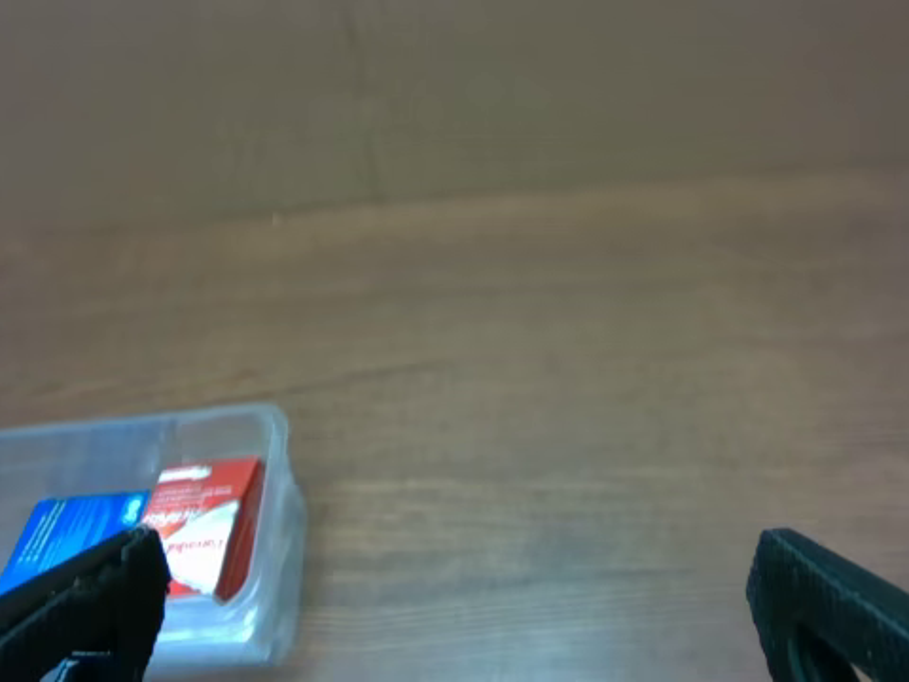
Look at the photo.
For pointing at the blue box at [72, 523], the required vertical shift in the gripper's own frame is down.
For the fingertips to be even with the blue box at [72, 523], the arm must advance 10 in.
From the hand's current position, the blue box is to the left.
